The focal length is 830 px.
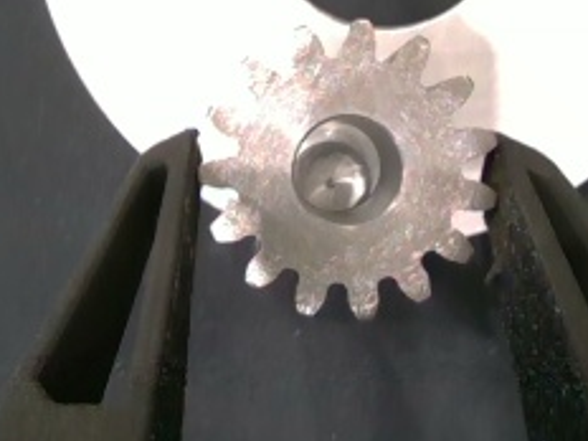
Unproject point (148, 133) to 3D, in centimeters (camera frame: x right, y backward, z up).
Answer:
(-2.9, -16.4, 1.8)

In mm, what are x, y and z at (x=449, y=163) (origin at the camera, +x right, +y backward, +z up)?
(22, -117, 8)

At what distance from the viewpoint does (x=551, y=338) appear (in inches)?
3.74

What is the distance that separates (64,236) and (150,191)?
0.07 metres

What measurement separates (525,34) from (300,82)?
0.223 ft

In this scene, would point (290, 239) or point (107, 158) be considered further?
point (107, 158)

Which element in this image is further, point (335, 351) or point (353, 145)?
point (335, 351)

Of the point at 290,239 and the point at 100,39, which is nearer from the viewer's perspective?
the point at 290,239

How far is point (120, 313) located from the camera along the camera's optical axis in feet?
0.31

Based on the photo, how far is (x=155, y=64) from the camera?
0.532 ft

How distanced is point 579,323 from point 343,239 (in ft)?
0.12

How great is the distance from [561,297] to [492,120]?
0.08 meters

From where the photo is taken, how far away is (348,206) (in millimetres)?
121

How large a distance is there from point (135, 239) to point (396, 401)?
9.9 centimetres

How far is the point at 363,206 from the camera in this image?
120 millimetres

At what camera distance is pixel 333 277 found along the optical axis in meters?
0.12

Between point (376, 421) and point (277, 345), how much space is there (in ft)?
0.09

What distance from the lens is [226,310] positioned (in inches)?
6.97

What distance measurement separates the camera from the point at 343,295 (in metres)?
0.17

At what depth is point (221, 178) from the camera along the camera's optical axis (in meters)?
0.12

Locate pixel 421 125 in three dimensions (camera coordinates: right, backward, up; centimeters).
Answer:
(1.8, -11.6, 1.3)
